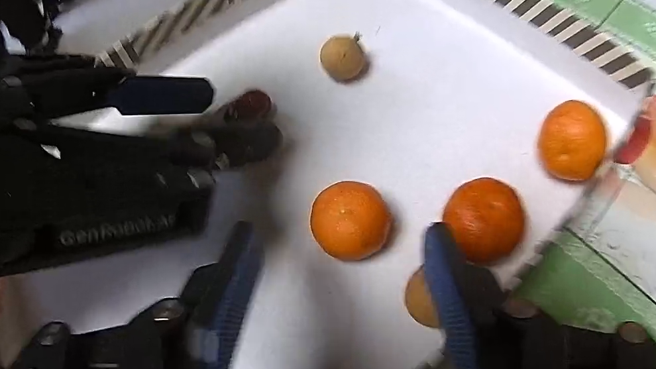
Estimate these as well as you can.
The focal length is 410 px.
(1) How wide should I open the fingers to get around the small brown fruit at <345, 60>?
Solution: 2.2 cm
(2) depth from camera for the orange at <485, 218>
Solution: 13.4 cm
